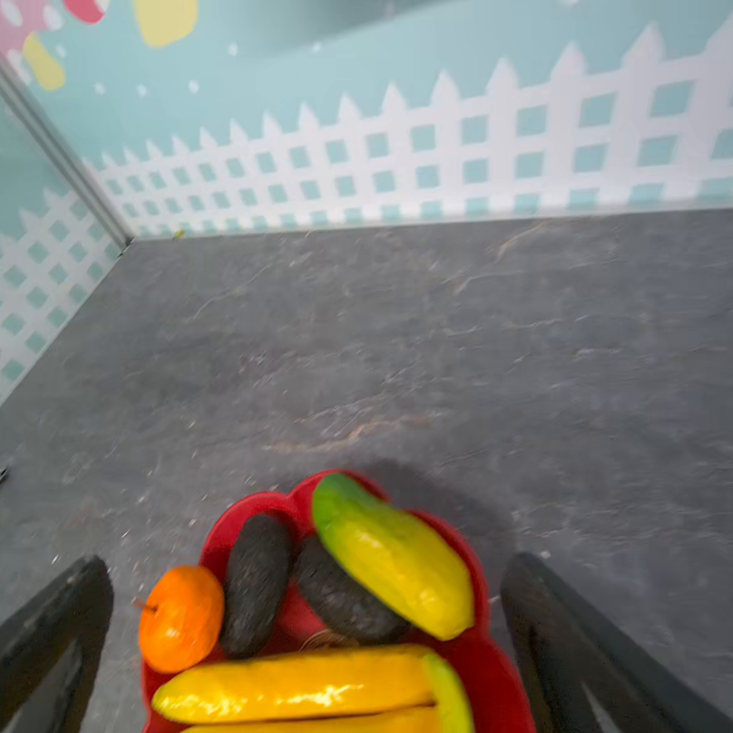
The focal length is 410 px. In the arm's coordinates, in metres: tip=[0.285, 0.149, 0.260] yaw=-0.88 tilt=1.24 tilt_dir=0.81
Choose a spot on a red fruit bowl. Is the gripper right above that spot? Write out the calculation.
Red fruit bowl: at (485, 670)
Where the gripper would land: (423, 687)
Offset right in the image: about 0.036 m
Offset up in the image: about 0.007 m
Image right, in the arm's axes = (cos(yaw), sin(yaw)) = (cos(-0.88), sin(-0.88)) = (0.637, -0.771)
Image up, in the arm's axes = (-sin(yaw), cos(yaw)) = (0.771, 0.637)
Move = offset right * image right + offset up * image up = 0.036 * (0.637, -0.771) + 0.007 * (0.771, 0.637) = (0.028, -0.023) m
New position = tip + move = (0.285, 0.149) + (0.028, -0.023) = (0.313, 0.126) m
Length of the move = sqrt(0.028^2 + (-0.023)^2) = 0.036 m
Lined up (within 0.02 m)? 0.036 >= 0.02, so no
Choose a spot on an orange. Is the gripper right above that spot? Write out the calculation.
Orange: at (184, 606)
Where the gripper would land: (423, 687)
Offset right in the image: about -0.148 m
Offset up in the image: about 0.045 m
Image right, in the arm's axes = (cos(yaw), sin(yaw)) = (cos(-0.88), sin(-0.88)) = (0.637, -0.771)
Image up, in the arm's axes = (-sin(yaw), cos(yaw)) = (0.771, 0.637)
Move = offset right * image right + offset up * image up = -0.148 * (0.637, -0.771) + 0.045 * (0.771, 0.637) = (-0.060, 0.143) m
New position = tip + move = (0.285, 0.149) + (-0.060, 0.143) = (0.225, 0.292) m
Length of the move = sqrt((-0.060)^2 + 0.143^2) = 0.155 m
Lined up (within 0.02 m)? 0.155 >= 0.02, so no
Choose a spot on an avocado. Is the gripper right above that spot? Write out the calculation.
Avocado: at (257, 566)
Where the gripper would land: (423, 687)
Offset right in the image: about -0.106 m
Offset up in the image: about 0.071 m
Image right, in the arm's axes = (cos(yaw), sin(yaw)) = (cos(-0.88), sin(-0.88)) = (0.637, -0.771)
Image up, in the arm's axes = (-sin(yaw), cos(yaw)) = (0.771, 0.637)
Move = offset right * image right + offset up * image up = -0.106 * (0.637, -0.771) + 0.071 * (0.771, 0.637) = (-0.013, 0.127) m
New position = tip + move = (0.285, 0.149) + (-0.013, 0.127) = (0.272, 0.276) m
Length of the move = sqrt((-0.013)^2 + 0.127^2) = 0.128 m
Lined up (within 0.02 m)? 0.128 >= 0.02, so no
